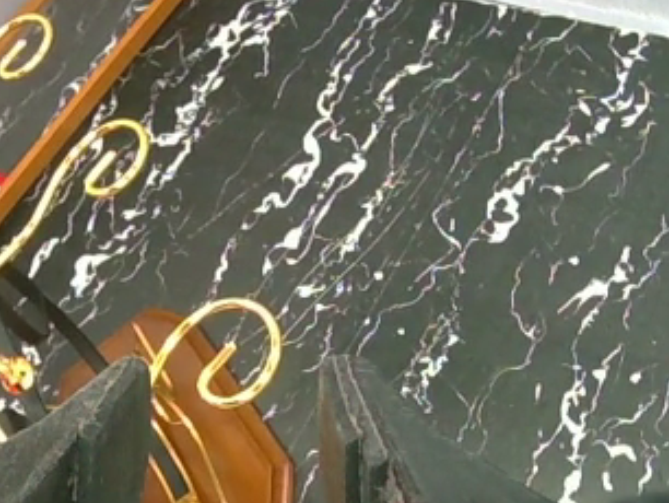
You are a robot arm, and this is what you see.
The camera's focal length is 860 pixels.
**whether the spot at pixel (613, 493) is farther from the viewer than the spot at pixel (291, 403)
Answer yes or no.**
no

**Could you estimate how far the spot at pixel (66, 416) is from the camera? Answer in centimeters. Reply in plain English.**
Approximately 10.8 cm.

**Depth reading at the spot at pixel (40, 189)? Answer in centimeters. Reply in plain English.**
Its depth is about 78.3 cm.

**Of the two, the spot at pixel (665, 276) and the spot at pixel (259, 36), which is closest to the camera? Reply in plain English.**
It looks like the spot at pixel (665, 276) is nearer.

**What distance separates the spot at pixel (252, 311) from the camera? Answer in centimeters. Reply in plain English.**
About 64.5 cm.

**Can you measure the spot at pixel (259, 36) to the spot at pixel (40, 189)? Answer in centimeters. Reply in plain English.**
Estimated: 24.6 cm.

**Measure the straight-line distance from the spot at pixel (665, 276) to the spot at pixel (252, 311). Answer in centimeters. Reply in plain English.**
About 28.7 cm apart.

